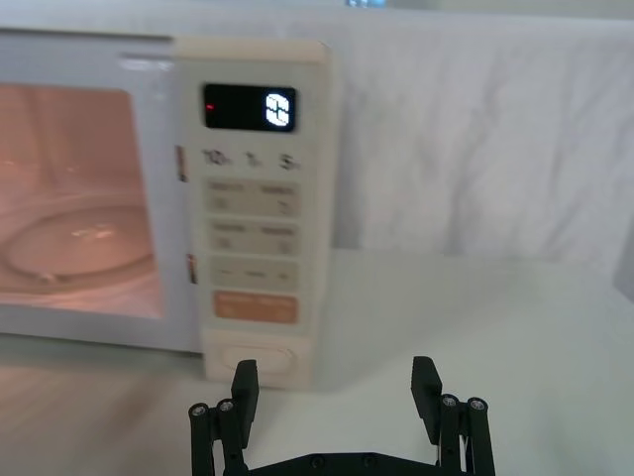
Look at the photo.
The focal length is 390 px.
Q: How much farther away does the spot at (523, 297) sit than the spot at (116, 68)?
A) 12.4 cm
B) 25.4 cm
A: B
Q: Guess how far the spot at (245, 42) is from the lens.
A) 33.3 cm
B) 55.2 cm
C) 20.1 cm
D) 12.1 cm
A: C
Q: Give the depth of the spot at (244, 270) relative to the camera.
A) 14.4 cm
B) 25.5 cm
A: B
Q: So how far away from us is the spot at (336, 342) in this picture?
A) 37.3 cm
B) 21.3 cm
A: A
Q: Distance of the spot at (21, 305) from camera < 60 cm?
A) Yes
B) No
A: A
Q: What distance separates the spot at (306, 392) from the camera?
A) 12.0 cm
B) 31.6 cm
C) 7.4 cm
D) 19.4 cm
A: B
